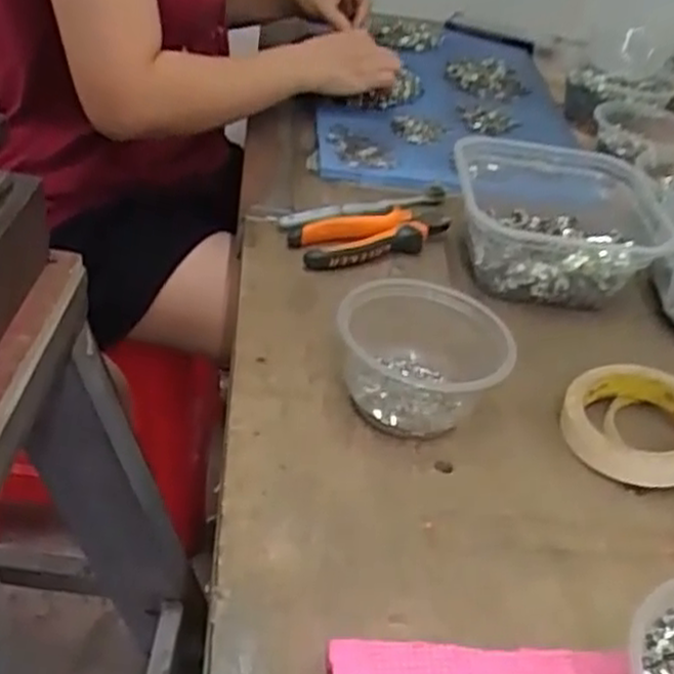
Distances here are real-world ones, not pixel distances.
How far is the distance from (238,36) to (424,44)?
0.858 feet

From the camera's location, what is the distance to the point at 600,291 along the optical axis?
66.4 cm

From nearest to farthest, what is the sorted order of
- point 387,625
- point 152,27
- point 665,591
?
point 665,591 < point 387,625 < point 152,27

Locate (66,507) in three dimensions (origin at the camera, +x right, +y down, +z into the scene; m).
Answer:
(-0.289, 0.182, 0.866)

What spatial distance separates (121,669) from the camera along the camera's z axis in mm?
1111

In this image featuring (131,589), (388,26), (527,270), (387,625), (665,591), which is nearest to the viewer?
(665,591)

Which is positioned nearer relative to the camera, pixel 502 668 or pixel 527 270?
pixel 502 668

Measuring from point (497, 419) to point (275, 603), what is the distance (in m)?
0.217

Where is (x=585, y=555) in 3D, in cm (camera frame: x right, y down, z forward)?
(14.8, 13.0, 48.2)

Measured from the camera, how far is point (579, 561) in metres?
0.477

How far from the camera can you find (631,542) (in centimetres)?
49.6

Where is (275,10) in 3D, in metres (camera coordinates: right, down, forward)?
(-0.077, -0.406, 1.021)

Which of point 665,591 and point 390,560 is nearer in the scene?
point 665,591

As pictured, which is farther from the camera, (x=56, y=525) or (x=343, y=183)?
(x=56, y=525)

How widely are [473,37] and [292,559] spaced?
0.981 meters

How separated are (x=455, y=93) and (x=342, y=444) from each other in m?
0.639

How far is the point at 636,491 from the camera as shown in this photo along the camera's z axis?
20.87 inches

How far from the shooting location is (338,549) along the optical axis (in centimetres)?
45.6

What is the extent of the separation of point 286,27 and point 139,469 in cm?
60.2

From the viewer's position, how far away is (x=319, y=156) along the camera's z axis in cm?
81.7

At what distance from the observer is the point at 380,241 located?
0.690 m

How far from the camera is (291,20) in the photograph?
3.464 feet

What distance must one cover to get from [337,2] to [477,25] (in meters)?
0.272
